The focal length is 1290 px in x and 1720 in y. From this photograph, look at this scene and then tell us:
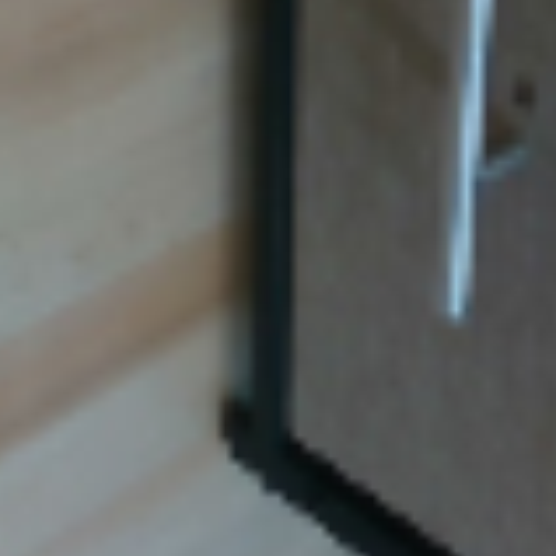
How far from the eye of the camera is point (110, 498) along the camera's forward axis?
0.494m

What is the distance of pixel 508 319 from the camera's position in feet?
1.442

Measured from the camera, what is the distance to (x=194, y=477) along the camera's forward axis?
528 mm

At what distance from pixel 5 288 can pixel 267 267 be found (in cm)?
11.3

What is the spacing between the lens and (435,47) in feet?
1.436

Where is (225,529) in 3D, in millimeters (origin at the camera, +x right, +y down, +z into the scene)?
(-22, 80, 549)

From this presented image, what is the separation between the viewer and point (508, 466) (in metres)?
0.452

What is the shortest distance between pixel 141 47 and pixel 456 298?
12.9 cm

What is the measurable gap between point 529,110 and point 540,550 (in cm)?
11.6

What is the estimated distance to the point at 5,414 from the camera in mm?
449

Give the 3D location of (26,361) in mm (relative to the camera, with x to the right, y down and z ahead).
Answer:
(-88, 22, 451)

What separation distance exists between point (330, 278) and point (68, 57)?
0.389 feet

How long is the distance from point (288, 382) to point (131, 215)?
8.8 cm

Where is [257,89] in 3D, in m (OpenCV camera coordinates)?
(-0.008, -0.054, 0.496)

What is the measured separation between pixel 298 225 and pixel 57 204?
96 millimetres

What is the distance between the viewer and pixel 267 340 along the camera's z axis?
515mm

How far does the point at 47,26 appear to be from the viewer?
42.8 centimetres

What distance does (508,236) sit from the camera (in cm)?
43.2
